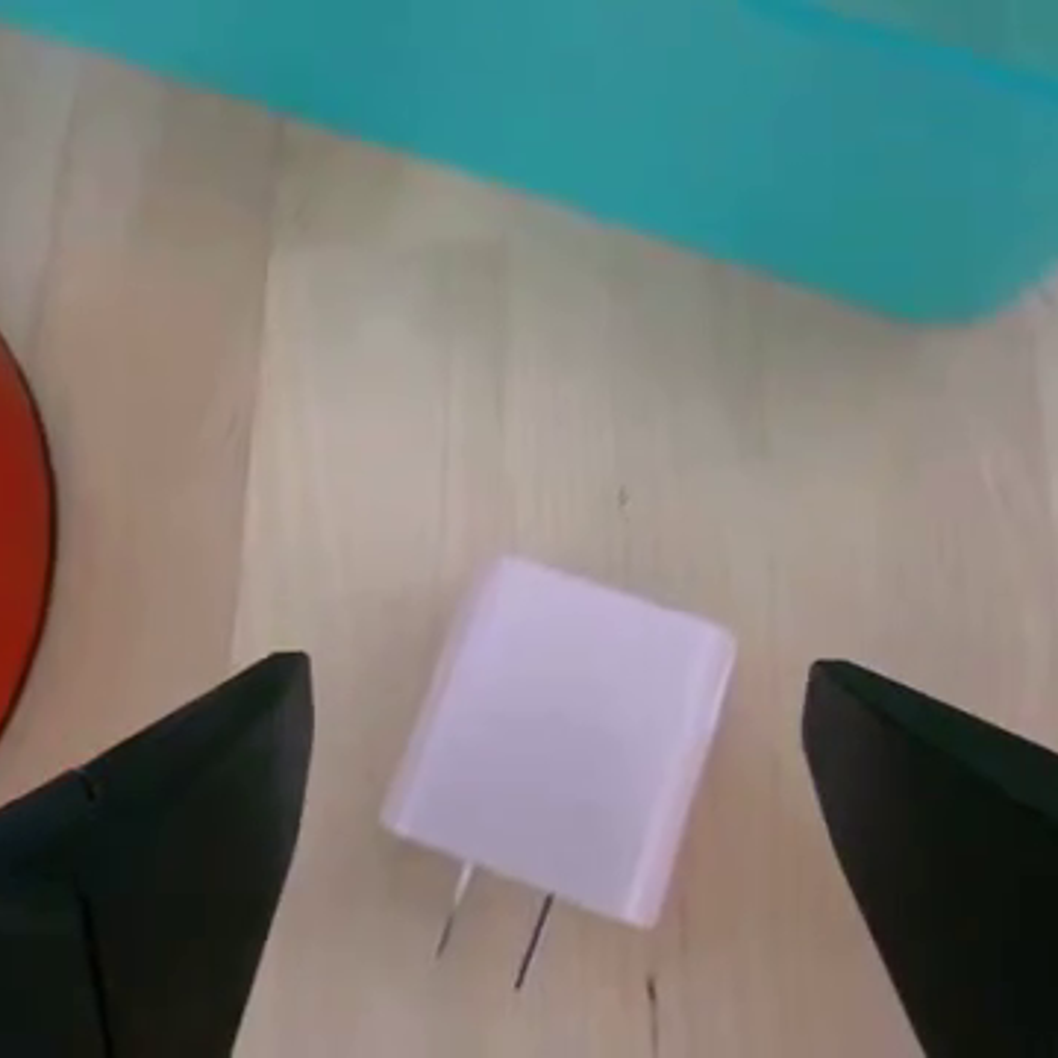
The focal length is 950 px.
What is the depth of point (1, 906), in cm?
4.9
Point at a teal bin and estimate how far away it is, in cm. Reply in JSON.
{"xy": [750, 133], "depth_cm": 13.7}
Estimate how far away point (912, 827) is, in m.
0.083
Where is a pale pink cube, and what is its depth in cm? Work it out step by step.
Position in the image: (562, 733)
Edge pixels: (515, 879), (612, 589)
Size in pixels = sqrt((612 - 515)^2 + (879 - 589)^2) = 306 px
Physical size ≈ 4.3 cm
Distance from the camera = focal length * physical size / size in pixels = 950 * 4.3 / 306 = 13.3 cm
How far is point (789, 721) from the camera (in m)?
0.153
